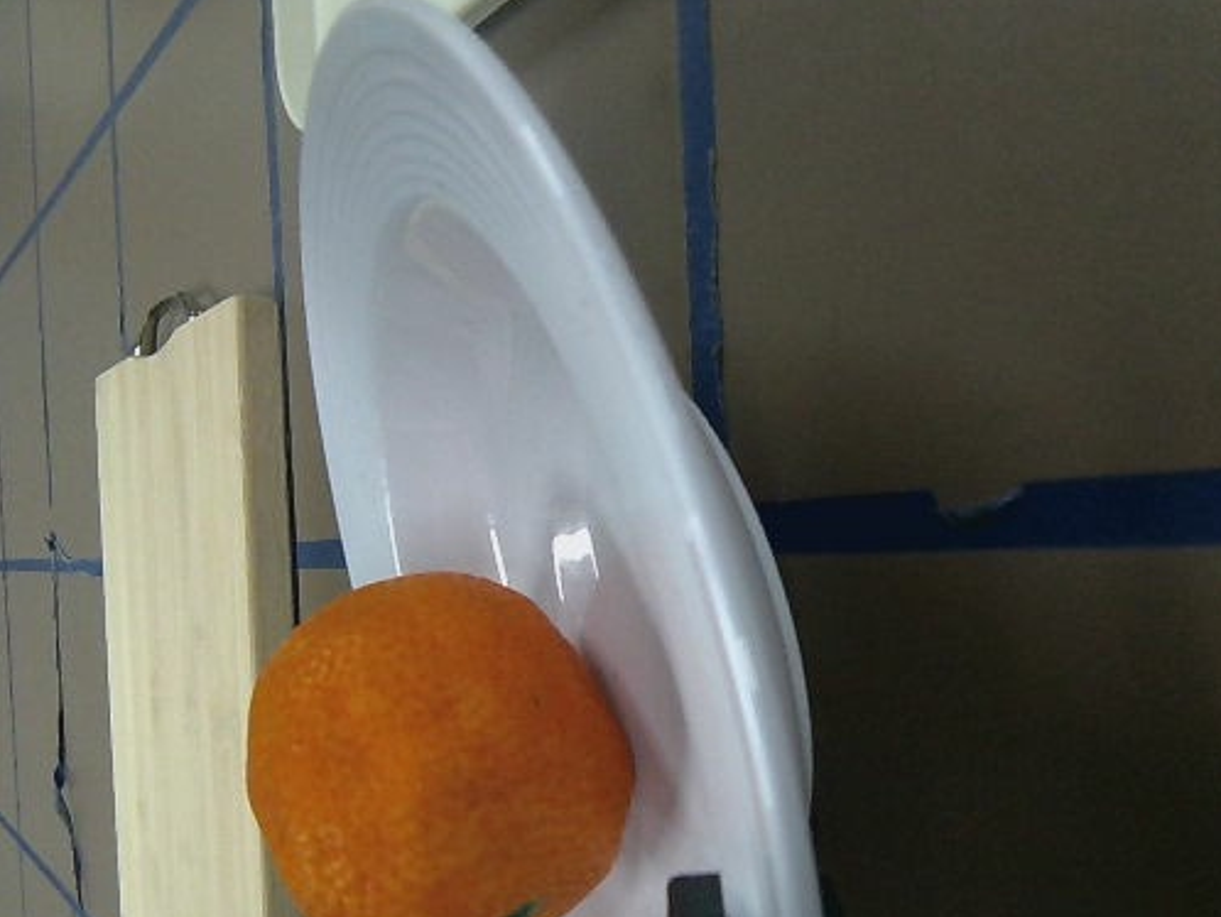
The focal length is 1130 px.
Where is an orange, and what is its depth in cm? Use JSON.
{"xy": [437, 768], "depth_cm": 17.0}
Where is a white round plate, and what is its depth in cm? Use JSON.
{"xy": [513, 437], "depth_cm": 23.2}
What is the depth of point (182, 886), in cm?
48.7
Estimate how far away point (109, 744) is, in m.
0.658
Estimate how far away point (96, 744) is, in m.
0.684
